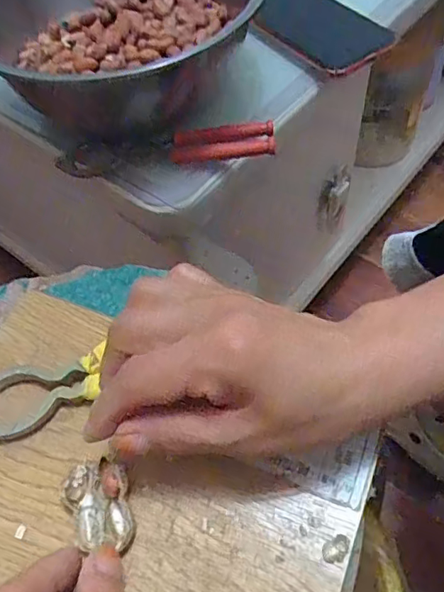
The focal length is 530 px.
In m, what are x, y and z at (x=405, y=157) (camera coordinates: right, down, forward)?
(0.298, -0.226, 0.863)

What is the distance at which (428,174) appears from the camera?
0.943 meters

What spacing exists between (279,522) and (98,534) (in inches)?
3.42

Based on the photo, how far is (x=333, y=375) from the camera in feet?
0.728

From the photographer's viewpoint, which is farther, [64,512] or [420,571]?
[420,571]

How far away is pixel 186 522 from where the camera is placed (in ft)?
0.850

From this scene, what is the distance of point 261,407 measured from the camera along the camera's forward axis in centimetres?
21.4

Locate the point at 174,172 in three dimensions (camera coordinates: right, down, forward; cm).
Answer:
(-3.5, -9.2, 39.6)

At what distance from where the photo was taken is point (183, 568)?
0.816 feet

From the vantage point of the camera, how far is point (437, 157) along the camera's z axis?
98.0 cm

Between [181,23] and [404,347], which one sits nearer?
[404,347]

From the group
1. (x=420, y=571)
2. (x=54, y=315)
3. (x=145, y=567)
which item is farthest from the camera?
(x=420, y=571)

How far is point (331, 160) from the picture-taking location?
2.697 feet

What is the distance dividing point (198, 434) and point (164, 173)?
8.99 inches

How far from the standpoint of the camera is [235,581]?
244mm

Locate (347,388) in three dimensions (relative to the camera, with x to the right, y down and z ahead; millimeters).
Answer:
(52, 39, 223)

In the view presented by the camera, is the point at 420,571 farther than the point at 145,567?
Yes

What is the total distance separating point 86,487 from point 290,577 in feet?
0.349

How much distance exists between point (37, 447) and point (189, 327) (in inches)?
4.82

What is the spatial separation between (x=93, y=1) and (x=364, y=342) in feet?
1.318

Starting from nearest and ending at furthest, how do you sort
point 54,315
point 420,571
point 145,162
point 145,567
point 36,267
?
1. point 145,567
2. point 54,315
3. point 145,162
4. point 420,571
5. point 36,267

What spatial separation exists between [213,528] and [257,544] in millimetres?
22

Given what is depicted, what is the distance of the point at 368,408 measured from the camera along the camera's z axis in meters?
0.225
